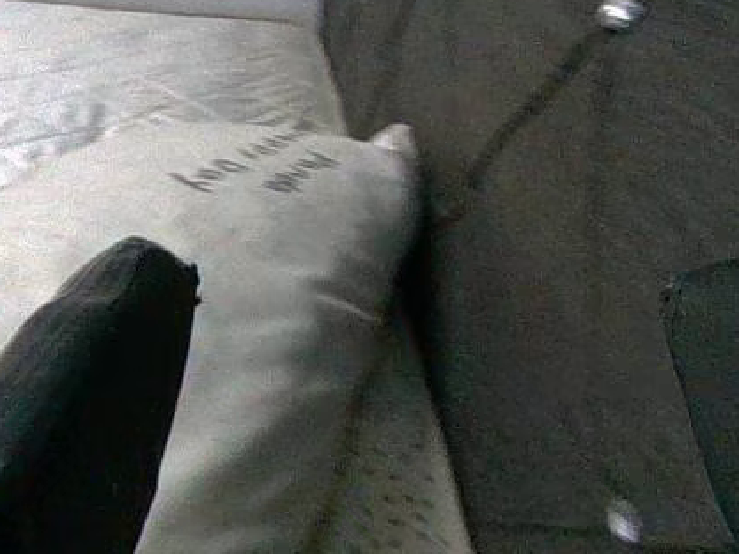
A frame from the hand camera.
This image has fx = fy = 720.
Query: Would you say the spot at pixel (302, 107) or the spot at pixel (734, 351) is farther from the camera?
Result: The spot at pixel (302, 107).
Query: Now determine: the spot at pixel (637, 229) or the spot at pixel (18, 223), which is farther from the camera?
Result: The spot at pixel (18, 223).
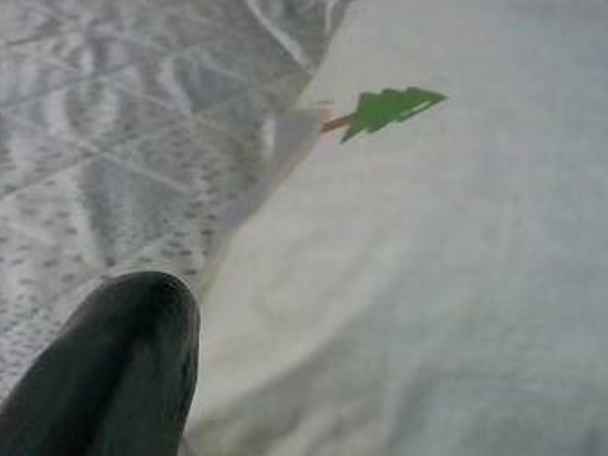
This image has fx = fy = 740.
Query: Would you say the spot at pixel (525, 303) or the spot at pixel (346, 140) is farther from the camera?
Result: The spot at pixel (346, 140).
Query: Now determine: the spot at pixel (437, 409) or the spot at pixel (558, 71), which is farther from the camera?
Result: The spot at pixel (558, 71).
